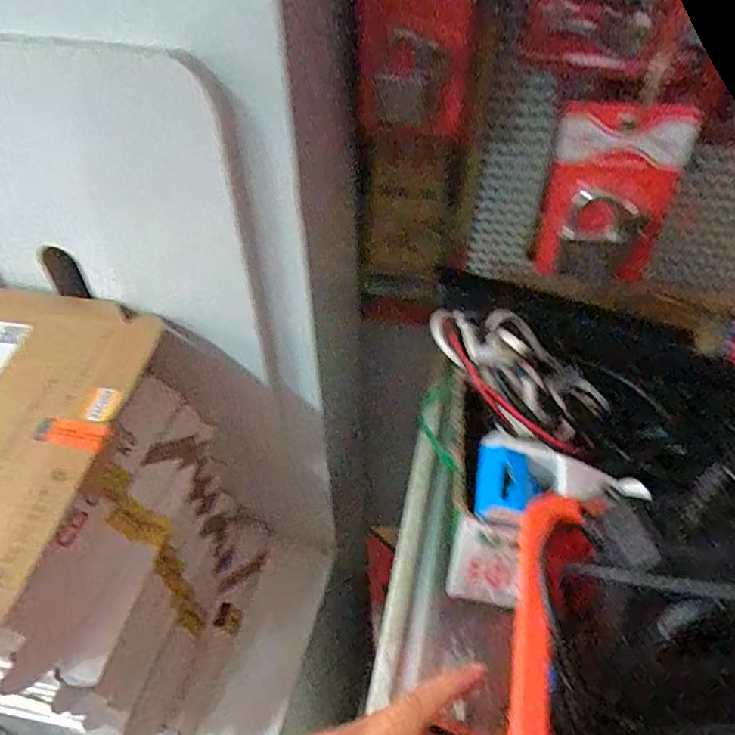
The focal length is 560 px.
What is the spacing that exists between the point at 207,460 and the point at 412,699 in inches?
15.90

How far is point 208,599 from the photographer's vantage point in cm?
65.2

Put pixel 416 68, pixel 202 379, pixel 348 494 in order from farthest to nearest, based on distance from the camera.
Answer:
pixel 348 494 → pixel 202 379 → pixel 416 68

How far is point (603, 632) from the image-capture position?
0.899 feet

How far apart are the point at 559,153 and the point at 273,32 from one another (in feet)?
0.71

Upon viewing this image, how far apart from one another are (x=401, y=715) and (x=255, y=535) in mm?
483

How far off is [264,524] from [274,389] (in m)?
0.21

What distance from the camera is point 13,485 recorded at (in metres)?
0.37

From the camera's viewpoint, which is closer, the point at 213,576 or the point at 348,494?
the point at 213,576

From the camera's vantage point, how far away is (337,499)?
0.74 meters

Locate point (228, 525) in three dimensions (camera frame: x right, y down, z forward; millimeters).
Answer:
(-168, 191, 673)

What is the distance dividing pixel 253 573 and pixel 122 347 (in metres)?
0.39

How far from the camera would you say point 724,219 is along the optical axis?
520mm

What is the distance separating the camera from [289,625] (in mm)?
733

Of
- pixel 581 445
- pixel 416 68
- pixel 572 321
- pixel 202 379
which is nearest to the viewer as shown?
pixel 581 445

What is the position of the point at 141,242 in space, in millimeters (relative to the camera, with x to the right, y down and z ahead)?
(-211, -117, 519)

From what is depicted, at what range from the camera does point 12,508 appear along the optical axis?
0.36 m

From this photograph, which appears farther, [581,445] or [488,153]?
[488,153]

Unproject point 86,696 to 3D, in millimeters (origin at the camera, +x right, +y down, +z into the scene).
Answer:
(-223, 262, 442)

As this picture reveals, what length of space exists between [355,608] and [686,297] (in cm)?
55.9

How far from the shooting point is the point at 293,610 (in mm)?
735

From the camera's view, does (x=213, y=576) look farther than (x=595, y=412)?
Yes

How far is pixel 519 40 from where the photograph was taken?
1.481 feet
